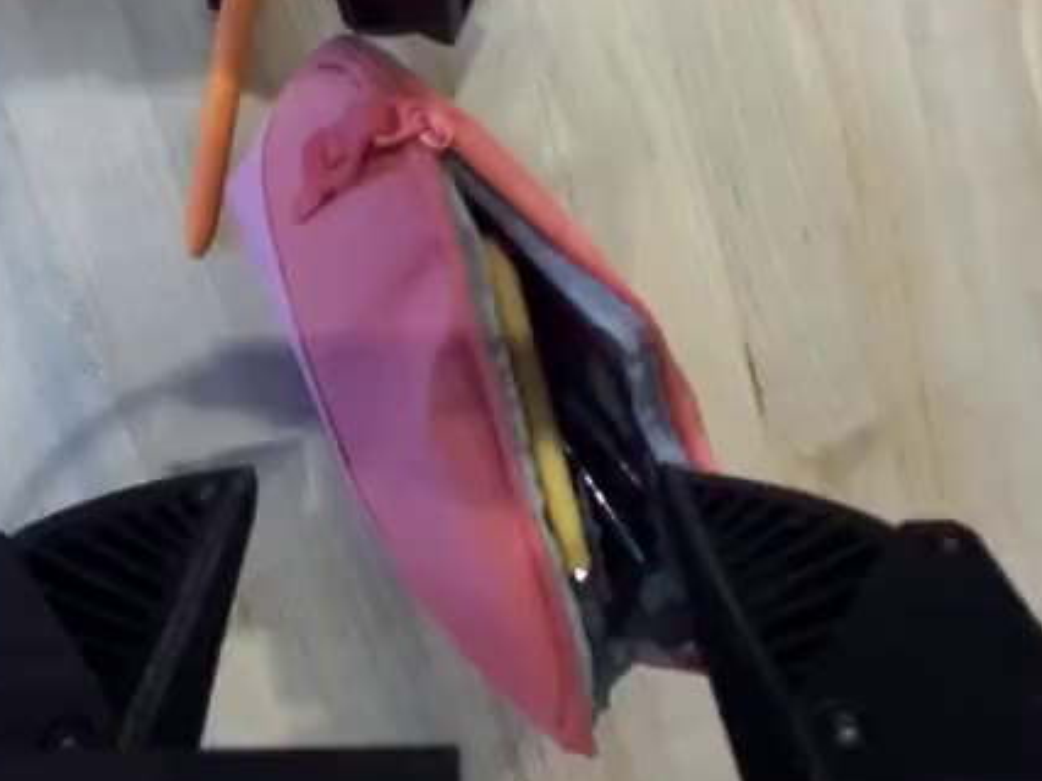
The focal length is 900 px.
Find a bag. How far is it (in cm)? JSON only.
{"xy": [497, 385], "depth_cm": 25.1}
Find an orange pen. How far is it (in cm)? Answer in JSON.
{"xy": [204, 221], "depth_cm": 30.8}
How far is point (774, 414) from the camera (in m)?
0.35
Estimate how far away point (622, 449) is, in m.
0.27
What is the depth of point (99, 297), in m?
0.31
